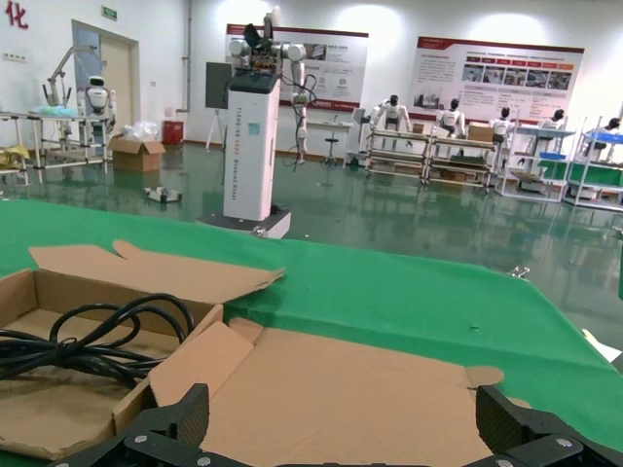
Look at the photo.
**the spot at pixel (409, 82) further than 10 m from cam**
no

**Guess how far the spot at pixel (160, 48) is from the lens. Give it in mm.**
6476 mm

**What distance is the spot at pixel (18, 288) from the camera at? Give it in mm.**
437 mm

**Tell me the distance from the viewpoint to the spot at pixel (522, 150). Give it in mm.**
5985 mm

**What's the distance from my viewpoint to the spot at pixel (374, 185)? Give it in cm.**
556.7 cm

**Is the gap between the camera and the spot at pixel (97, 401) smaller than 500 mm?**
yes

